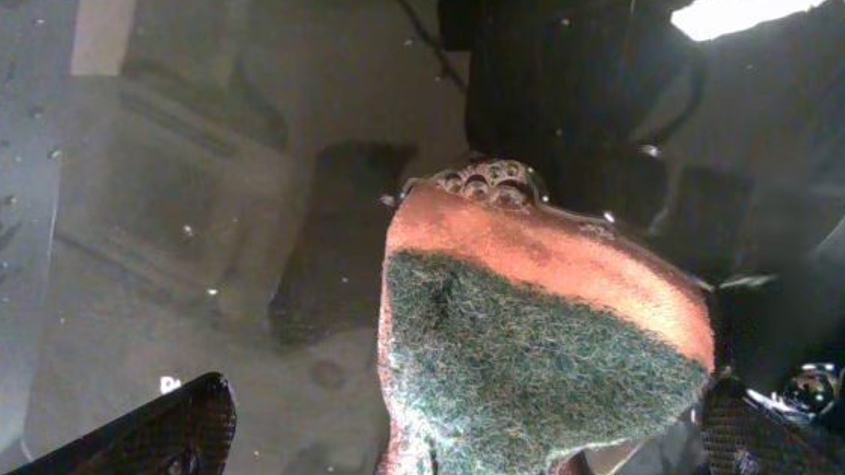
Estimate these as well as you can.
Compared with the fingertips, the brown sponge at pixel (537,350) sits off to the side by 1.2 centimetres to the right.
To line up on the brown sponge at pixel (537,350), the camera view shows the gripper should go up.
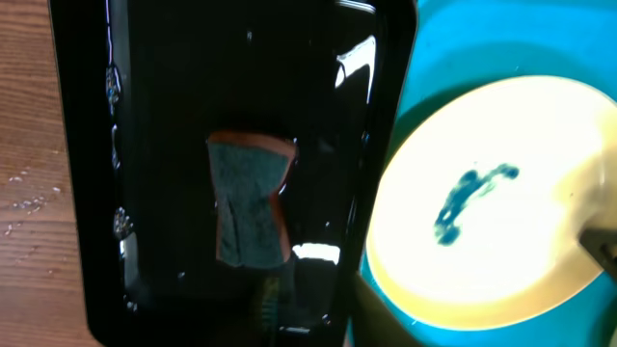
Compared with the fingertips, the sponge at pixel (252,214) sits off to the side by 3.8 centimetres to the left.
